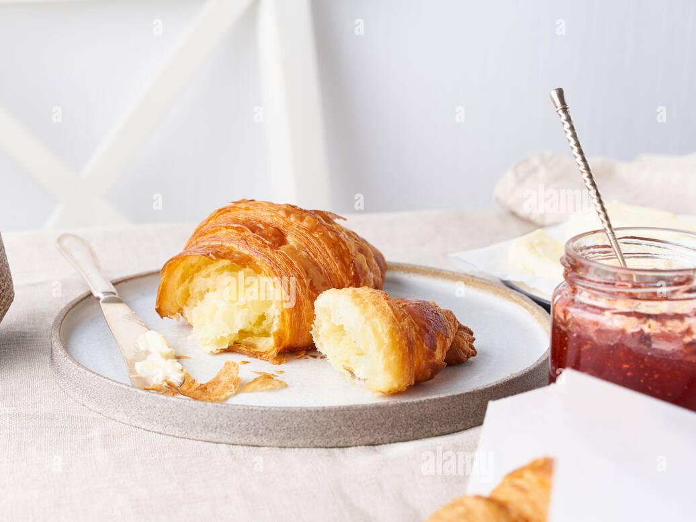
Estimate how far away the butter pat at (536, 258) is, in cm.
80.1
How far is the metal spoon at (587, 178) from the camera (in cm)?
60.4
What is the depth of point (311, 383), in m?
0.643
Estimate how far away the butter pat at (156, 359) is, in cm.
66.4
